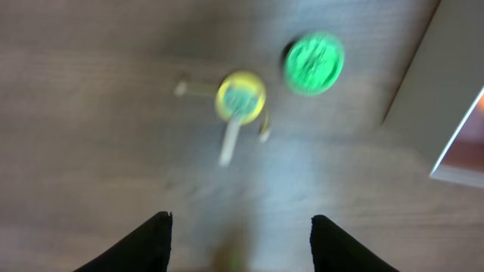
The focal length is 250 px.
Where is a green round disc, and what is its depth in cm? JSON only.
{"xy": [314, 57], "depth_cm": 22.3}
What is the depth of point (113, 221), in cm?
37.6
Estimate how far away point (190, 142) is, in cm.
30.1
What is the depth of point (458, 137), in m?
0.269
